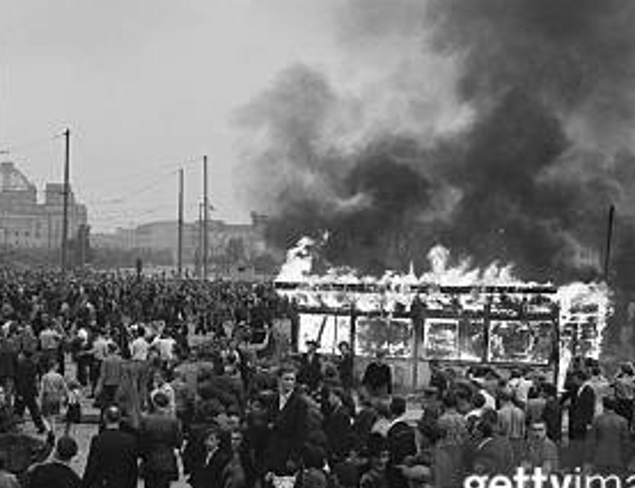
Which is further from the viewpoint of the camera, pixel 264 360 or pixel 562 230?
pixel 562 230

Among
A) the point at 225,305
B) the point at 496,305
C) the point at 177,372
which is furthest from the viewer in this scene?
the point at 225,305

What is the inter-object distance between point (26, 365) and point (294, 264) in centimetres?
2110

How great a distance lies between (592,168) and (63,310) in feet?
69.8

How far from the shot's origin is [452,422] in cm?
1144

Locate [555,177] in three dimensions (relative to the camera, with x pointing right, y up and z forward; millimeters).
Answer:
(8371, 2320, 47697)

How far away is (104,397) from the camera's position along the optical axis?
1910cm

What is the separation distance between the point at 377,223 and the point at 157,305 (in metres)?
9.14

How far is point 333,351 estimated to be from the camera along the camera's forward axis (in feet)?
81.7

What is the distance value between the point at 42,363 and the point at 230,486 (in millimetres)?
11084

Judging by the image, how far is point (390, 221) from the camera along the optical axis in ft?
158

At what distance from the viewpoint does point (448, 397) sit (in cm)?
1333

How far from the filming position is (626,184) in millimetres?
49457

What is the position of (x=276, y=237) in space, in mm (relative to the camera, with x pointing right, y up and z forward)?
(-1546, 248, 50670)

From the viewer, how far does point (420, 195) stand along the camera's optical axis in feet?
161

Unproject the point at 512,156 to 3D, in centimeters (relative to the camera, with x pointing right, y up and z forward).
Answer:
(684, 304, 4773)

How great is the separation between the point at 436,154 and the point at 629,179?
23.1ft

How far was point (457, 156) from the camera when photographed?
159 feet

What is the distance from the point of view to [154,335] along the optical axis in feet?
88.6

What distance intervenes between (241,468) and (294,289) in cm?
1837

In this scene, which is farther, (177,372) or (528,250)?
(528,250)

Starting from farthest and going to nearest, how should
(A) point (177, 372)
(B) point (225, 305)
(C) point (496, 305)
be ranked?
(B) point (225, 305) > (C) point (496, 305) > (A) point (177, 372)

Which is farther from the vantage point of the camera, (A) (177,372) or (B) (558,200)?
(B) (558,200)
